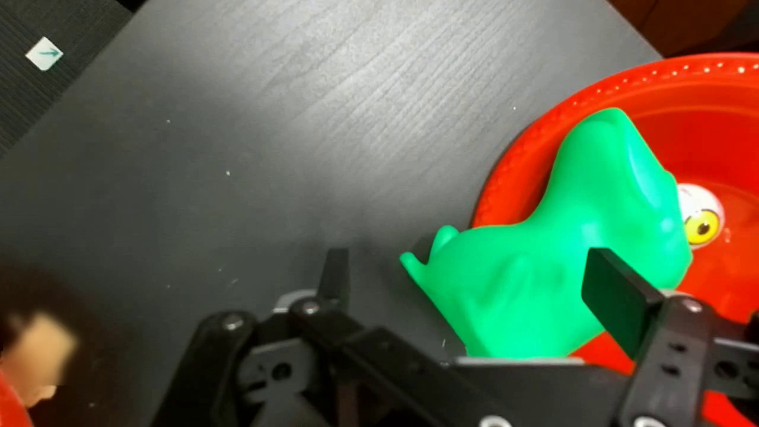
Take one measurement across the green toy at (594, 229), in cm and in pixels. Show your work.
Physical size: about 11.6 cm
Edge pixels: (455, 332), (670, 174)
Size in the image = sqrt((670 - 455)^2 + (332 - 174)^2) = 267 px
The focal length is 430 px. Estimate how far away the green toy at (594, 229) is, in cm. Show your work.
Distance = focal length * physical size / size in the image = 430 * 11.6 / 267 = 18.7 cm
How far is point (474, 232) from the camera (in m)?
0.21
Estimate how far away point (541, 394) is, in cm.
8.7
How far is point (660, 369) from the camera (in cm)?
8.5
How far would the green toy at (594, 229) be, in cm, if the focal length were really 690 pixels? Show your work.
Distance = focal length * physical size / size in the image = 690 * 11.6 / 267 = 30.0 cm
